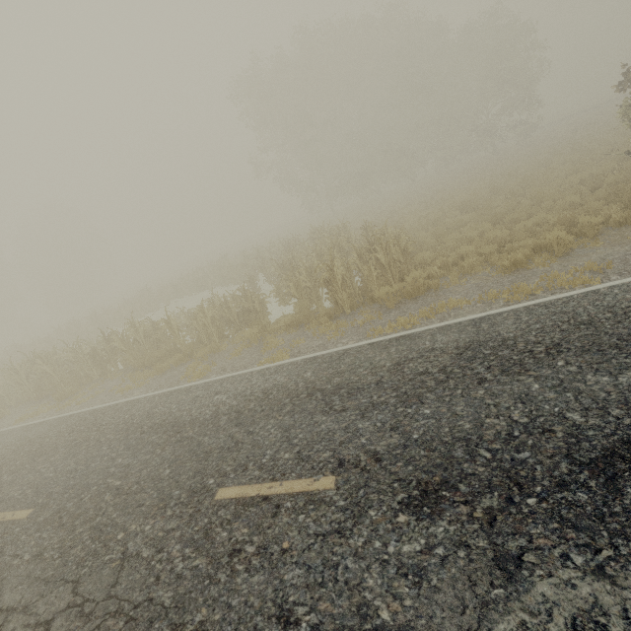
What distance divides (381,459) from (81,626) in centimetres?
375

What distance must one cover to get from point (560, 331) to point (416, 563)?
13.4ft

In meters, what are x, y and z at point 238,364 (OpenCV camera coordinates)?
(-2.22, 1.40, 9.05)

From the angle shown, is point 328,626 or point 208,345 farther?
point 208,345

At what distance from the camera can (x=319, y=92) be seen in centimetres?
3083

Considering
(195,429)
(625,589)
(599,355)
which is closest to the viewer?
(625,589)

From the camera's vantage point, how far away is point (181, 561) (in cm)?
368

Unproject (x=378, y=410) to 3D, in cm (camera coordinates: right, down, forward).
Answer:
(95, 144, 477)

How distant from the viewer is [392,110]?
32688 millimetres

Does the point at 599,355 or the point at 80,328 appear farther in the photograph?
the point at 80,328

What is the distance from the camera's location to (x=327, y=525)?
134 inches

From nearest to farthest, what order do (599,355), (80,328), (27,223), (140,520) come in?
(599,355) → (140,520) → (80,328) → (27,223)

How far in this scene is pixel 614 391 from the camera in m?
3.60

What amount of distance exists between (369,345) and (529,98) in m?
33.2

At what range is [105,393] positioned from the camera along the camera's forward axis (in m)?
11.0

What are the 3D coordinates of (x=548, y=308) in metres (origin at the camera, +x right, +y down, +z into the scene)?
(4.19, -0.13, 5.67)

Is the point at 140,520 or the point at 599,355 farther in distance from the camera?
the point at 140,520

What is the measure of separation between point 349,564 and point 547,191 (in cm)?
1464

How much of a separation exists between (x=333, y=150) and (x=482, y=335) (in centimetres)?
3358

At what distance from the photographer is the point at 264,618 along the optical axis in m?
2.86

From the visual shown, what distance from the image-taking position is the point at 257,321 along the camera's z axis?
34.6 feet
